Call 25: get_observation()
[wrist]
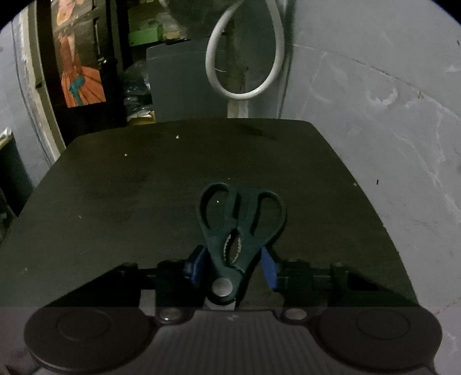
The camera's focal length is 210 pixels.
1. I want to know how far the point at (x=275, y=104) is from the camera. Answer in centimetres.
roughly 57.3 cm
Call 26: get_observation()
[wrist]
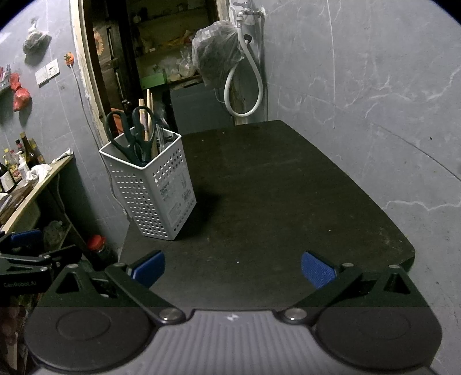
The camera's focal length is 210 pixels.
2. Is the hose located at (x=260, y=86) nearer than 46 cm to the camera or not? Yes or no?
no
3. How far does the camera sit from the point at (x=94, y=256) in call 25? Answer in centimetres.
roughly 16.5 cm
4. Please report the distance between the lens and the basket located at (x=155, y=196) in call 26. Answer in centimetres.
roughly 29.9 cm
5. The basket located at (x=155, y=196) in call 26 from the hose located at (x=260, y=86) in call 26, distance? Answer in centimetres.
roughly 77.2 cm
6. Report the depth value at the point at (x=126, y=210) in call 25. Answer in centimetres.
roughly 20.7 cm
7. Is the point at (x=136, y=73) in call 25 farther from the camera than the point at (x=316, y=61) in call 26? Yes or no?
yes
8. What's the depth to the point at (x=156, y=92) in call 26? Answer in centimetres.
roughly 192.1 cm
